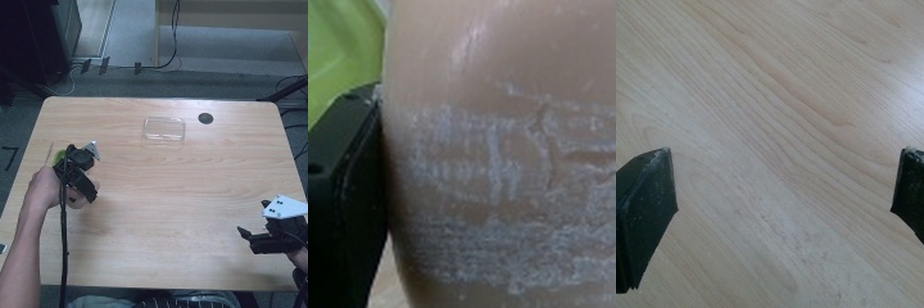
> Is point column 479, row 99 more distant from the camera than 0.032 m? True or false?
True
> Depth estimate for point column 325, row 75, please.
It's roughly 0.156 m from the lens.
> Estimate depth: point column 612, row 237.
0.077 m, roughly.
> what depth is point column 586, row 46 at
0.069 m, roughly.
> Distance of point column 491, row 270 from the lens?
I'd say 0.080 m.
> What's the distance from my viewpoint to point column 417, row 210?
0.081 m from the camera.
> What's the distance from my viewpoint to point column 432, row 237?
The depth is 0.081 m.
